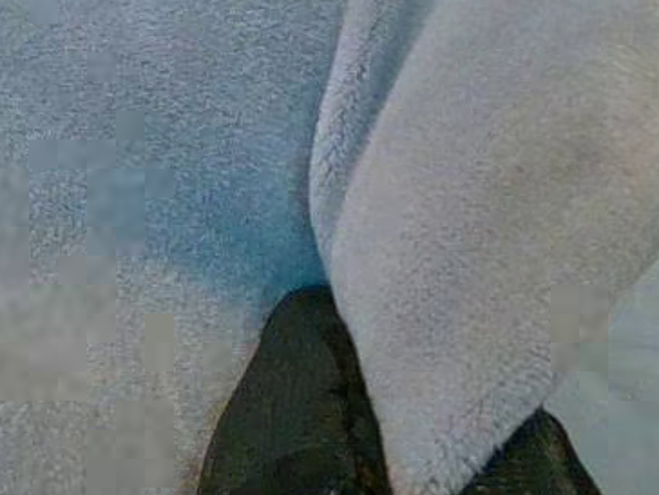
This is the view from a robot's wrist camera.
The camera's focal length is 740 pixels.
viewer distance to the fabric located at [462, 310] (cm) = 6.9
far object the surface at [250, 75] vs the surface at [542, 167] = surface at [250, 75]
the surface at [140, 419] camera depth (cm) = 8.0
